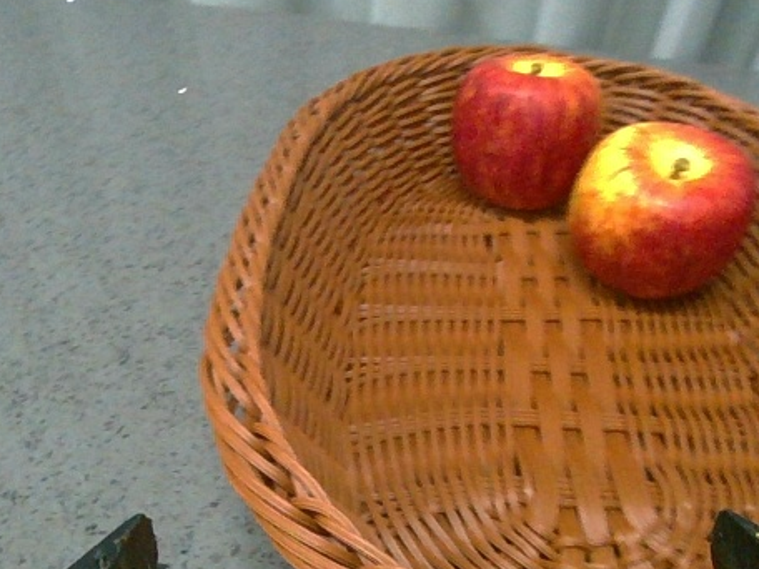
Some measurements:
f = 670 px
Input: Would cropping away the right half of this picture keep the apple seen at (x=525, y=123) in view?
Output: no
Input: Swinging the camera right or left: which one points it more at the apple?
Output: right
